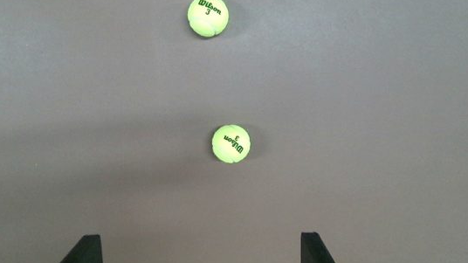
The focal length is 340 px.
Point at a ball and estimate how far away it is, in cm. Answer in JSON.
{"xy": [207, 14], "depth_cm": 54.9}
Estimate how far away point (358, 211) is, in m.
0.67
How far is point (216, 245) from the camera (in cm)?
67.9
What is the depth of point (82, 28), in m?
0.61
